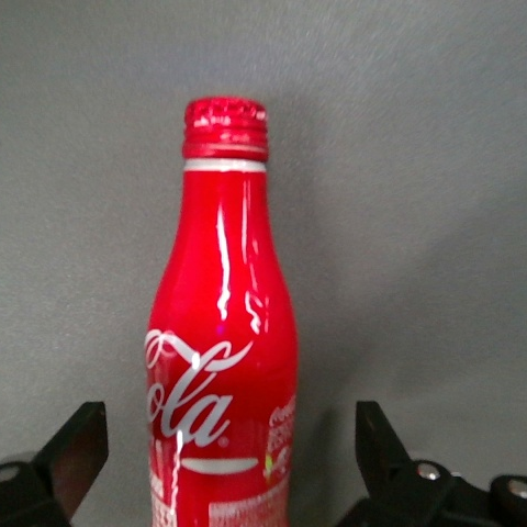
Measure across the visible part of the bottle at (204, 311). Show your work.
True size ≈ 4.3 cm
Opposite edges: (152, 311), (292, 311)
Size in the image = 292 - 152 = 140 px
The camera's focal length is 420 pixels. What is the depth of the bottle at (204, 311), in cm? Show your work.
Depth = focal length · true size / size in the image = 420 · 4.3 / 140 = 12.9 cm
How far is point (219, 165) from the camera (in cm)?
12.4
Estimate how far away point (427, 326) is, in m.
0.166
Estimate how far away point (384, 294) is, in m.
0.165
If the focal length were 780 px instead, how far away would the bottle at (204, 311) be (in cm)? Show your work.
Depth = focal length · true size / size in the image = 780 · 4.3 / 140 = 24.0 cm
